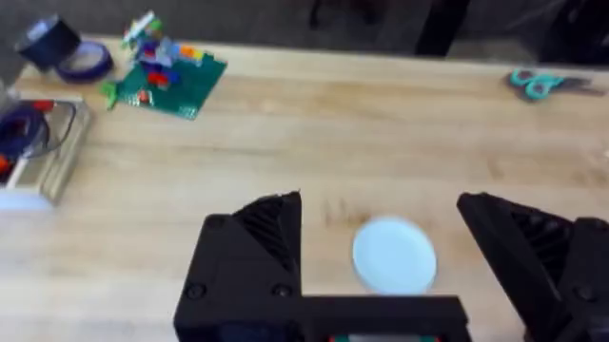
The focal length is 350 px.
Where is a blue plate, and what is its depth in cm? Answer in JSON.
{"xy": [394, 254], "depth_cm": 48.1}
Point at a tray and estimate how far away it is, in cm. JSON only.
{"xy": [39, 142], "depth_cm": 50.0}
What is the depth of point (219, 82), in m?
0.664
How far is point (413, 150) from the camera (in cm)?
59.4
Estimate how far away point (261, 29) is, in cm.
228.7
